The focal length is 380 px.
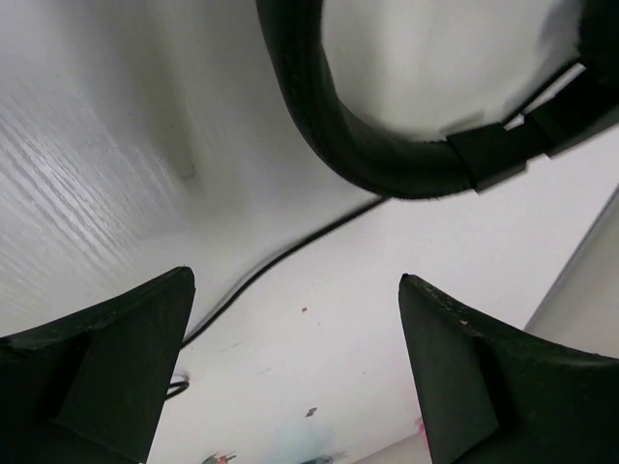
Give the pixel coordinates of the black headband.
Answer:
(372, 159)

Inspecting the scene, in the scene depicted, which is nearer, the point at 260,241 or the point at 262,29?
the point at 262,29

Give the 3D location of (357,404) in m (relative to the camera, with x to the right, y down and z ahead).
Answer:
(0.064, 0.225, 0.504)

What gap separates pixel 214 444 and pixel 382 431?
0.409m

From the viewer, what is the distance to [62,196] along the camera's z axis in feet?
0.447

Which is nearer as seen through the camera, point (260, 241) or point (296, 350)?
point (260, 241)

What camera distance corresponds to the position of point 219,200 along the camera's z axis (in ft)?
0.537

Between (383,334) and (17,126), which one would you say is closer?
(17,126)

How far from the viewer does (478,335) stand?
0.265 feet

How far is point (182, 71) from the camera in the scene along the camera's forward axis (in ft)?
0.391

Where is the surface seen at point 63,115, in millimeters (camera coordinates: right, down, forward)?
(-76, -37, 116)

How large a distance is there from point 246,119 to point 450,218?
0.157 meters

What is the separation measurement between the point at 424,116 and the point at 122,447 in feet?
0.537

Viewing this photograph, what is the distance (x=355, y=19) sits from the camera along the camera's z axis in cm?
12.7

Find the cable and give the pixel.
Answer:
(277, 260)

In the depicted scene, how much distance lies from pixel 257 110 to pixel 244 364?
0.216 metres

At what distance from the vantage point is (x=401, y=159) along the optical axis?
0.156 m

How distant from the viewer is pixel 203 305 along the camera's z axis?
217 mm

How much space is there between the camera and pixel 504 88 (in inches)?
6.87
